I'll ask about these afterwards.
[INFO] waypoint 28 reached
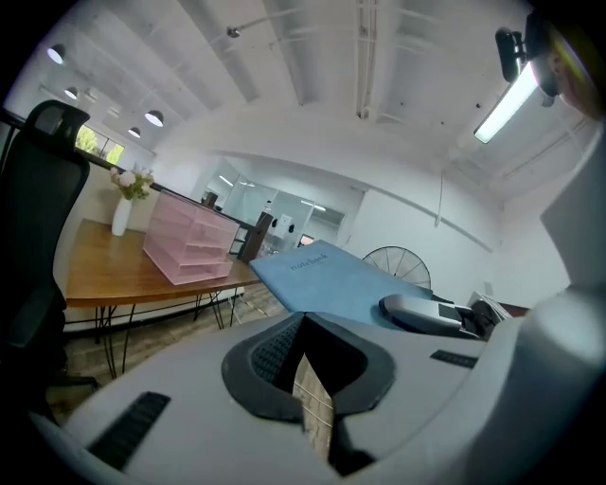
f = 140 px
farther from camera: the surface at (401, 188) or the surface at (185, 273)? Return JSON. {"result": "surface at (401, 188)"}
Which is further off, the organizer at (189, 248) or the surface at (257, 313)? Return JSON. {"result": "surface at (257, 313)"}
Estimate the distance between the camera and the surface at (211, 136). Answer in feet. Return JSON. {"result_ft": 8.2}
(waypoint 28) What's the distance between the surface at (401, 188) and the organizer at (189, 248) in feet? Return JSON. {"result_ft": 7.2}
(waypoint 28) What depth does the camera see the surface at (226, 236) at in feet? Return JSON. {"result_ft": 2.0}
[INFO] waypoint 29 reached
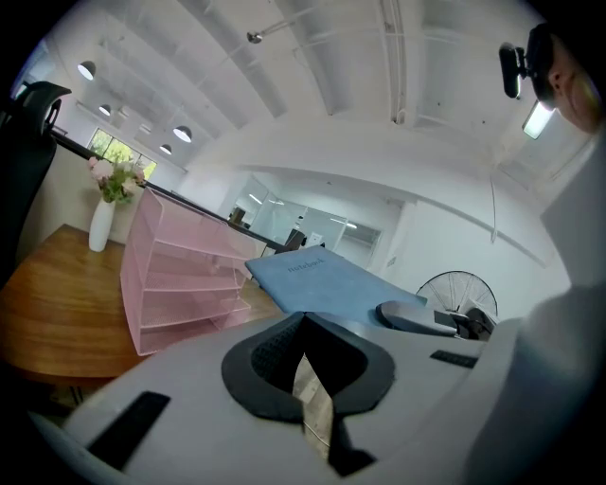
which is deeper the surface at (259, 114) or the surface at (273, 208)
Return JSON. {"result": "surface at (273, 208)"}
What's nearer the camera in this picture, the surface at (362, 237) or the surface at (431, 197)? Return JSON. {"result": "surface at (431, 197)"}
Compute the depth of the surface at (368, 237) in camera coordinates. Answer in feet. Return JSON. {"result_ft": 11.6}
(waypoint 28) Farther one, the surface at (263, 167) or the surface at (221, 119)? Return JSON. {"result": "surface at (263, 167)"}
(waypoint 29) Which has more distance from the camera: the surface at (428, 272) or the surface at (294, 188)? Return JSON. {"result": "surface at (294, 188)"}
